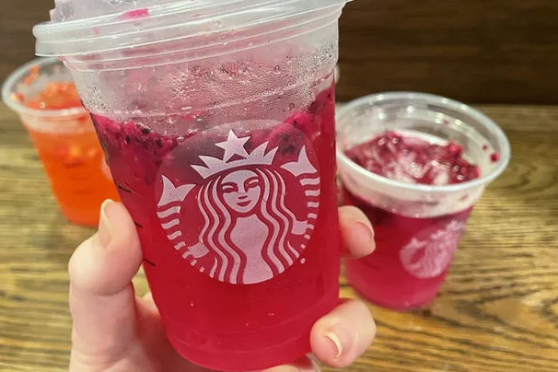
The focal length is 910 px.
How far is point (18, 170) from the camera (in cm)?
62.6
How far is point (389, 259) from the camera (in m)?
0.483
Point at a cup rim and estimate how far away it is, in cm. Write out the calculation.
Position in the image: (437, 102)
Edges: (336, 119), (509, 156)
Size in pixels = √((509 - 336)² + (156 - 119)²) = 177 px
Physical size ≈ 9.5 cm
Depth = focal length × physical size / size in pixels = 910 × 9.5 / 177 = 48.8 cm
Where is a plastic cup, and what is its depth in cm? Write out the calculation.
Position in the image: (413, 206)
Edges: (393, 308), (430, 96)
Size in pixels = √((430 - 393)² + (308 - 96)²) = 215 px
Physical size ≈ 11.4 cm
Depth = focal length × physical size / size in pixels = 910 × 11.4 / 215 = 48.3 cm
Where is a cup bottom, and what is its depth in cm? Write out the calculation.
Position in the image: (386, 295)
Edges: (347, 278), (433, 299)
Size in pixels = √((433 - 347)² + (299 - 278)²) = 89 px
Physical size ≈ 4.8 cm
Depth = focal length × physical size / size in pixels = 910 × 4.8 / 89 = 49.1 cm
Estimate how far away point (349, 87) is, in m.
0.637
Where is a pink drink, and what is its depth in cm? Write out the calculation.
Position in the image: (235, 228)
Edges: (207, 112), (265, 364)
Size in pixels = √((265 - 207)² + (364 - 112)²) = 259 px
Physical size ≈ 10.1 cm
Depth = focal length × physical size / size in pixels = 910 × 10.1 / 259 = 35.5 cm
